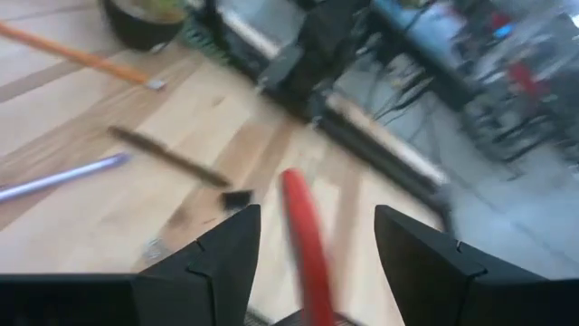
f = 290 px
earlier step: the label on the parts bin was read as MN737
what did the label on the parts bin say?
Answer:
MN737
Please identify which of the blurred red handle seen at (306,237) and the surface at (537,54) is nearest the camera.
Answer:
Should be the blurred red handle seen at (306,237).
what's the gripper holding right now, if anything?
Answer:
can't tell for sure, maybe a long red thing
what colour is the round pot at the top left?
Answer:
black, or very dark
Could you estimate how far the surface at (112,81) is from the camera?
Answer:
Close to 341 mm.
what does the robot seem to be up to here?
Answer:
it seems to be handling or picking up pens and other long thin items on a wooden table.
